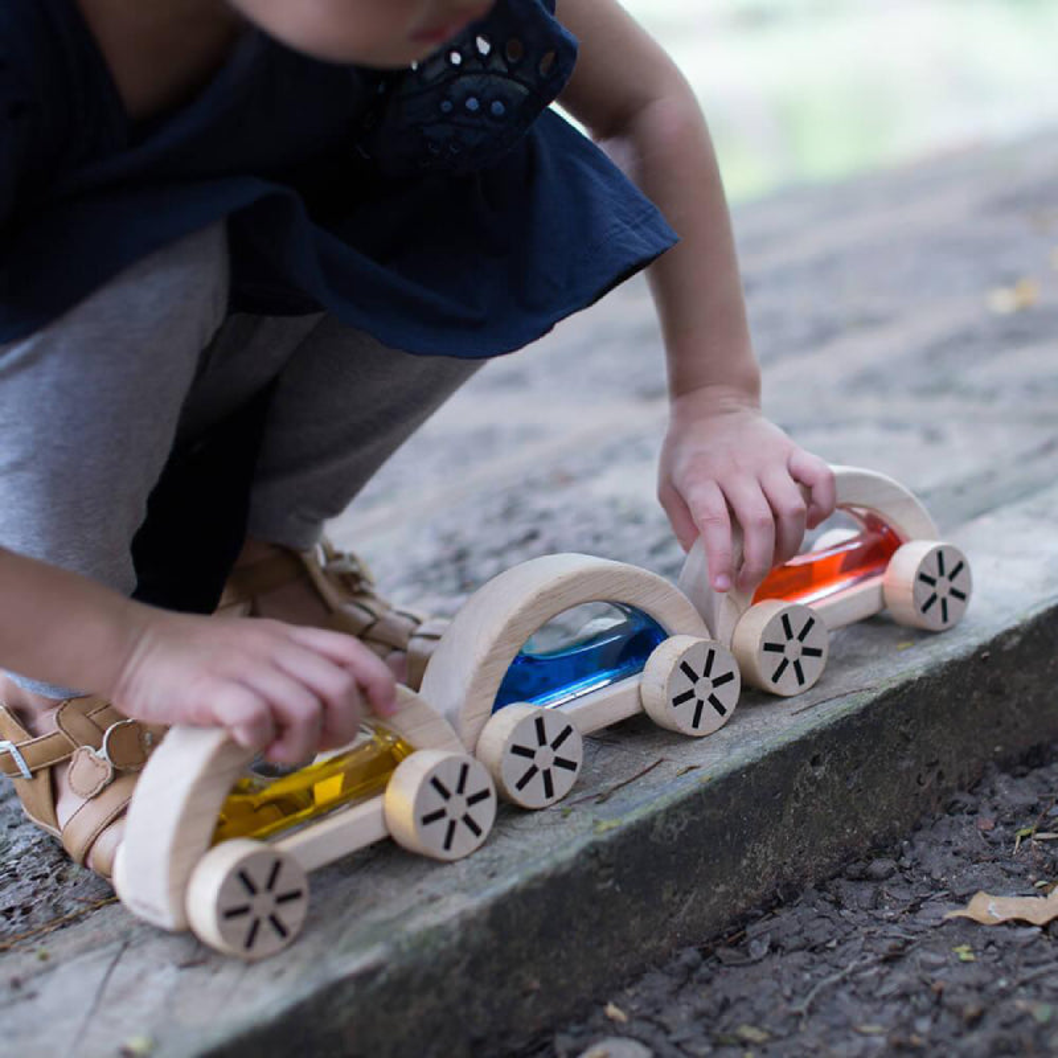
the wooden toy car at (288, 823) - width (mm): 66
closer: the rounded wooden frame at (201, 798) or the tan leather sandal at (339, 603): rounded wooden frame
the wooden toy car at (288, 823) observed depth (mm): 691
